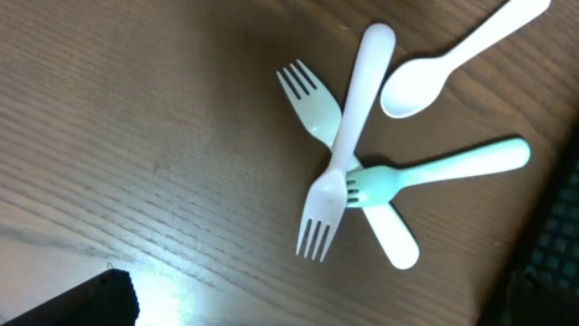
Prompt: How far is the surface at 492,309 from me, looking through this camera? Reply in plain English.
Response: Approximately 28.7 centimeters.

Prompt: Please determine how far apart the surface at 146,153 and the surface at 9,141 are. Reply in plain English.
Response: approx 7.6 centimeters

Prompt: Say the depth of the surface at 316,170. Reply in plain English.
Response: Looks like 26.9 centimeters.

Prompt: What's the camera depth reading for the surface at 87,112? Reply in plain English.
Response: Roughly 24.6 centimeters from the viewpoint.

